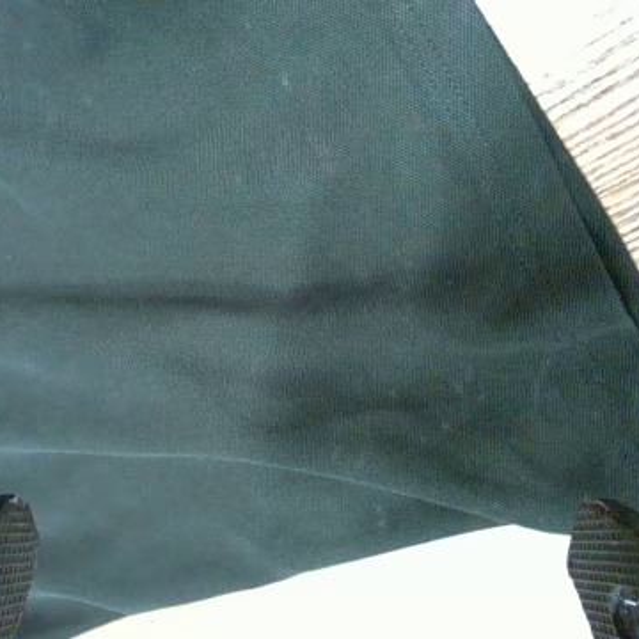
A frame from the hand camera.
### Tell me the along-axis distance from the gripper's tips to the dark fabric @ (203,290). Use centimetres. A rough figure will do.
12 cm

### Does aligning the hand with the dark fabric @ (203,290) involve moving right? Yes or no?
No

